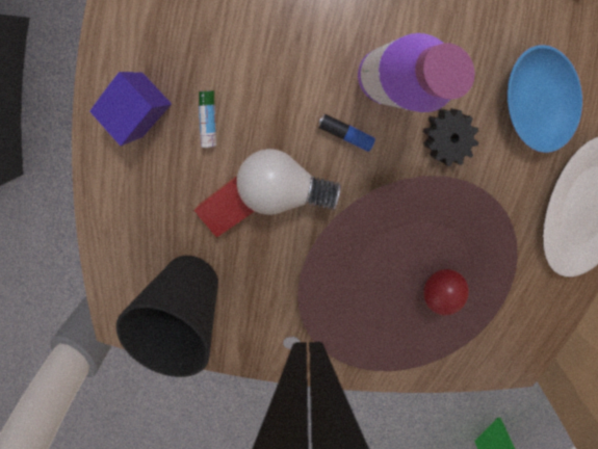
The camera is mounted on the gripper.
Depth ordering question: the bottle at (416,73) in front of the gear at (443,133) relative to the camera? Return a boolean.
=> true
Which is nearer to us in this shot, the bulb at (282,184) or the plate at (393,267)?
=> bulb
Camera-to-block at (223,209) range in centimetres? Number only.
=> 29.0
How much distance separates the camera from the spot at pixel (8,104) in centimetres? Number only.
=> 85.9
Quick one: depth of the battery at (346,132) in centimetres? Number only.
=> 26.6
